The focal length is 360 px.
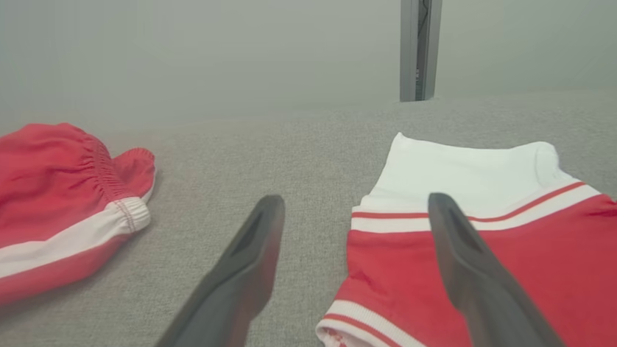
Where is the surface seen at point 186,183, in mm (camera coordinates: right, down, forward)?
(-95, 8, 301)

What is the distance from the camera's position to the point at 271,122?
1.286 feet

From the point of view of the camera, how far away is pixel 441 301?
16.8 cm

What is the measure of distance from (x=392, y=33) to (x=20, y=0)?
61.4 cm

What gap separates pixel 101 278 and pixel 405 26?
57.1cm

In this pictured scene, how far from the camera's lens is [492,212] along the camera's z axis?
0.210 m

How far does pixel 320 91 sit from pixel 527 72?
1.288ft

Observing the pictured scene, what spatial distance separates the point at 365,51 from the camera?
63.4 cm

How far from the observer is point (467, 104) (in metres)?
0.366

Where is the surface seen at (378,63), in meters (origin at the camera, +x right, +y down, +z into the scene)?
(0.125, -0.198, 0.644)

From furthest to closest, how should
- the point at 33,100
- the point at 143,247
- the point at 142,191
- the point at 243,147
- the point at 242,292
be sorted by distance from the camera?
the point at 33,100
the point at 243,147
the point at 142,191
the point at 143,247
the point at 242,292

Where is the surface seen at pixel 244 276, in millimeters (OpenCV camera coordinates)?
(-13, 22, 79)

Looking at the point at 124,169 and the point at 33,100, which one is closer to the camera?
the point at 124,169

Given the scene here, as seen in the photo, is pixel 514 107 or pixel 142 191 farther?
pixel 514 107

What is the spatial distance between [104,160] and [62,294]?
94 millimetres

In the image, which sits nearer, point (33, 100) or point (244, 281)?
point (244, 281)

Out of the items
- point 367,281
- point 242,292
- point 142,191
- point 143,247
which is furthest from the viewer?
point 142,191

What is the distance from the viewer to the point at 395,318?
0.162m

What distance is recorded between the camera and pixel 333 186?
0.265m

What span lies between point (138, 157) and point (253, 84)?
41.5 cm

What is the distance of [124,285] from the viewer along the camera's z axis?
220 millimetres

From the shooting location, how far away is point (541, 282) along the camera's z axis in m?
0.166

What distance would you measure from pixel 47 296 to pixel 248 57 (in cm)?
51.7
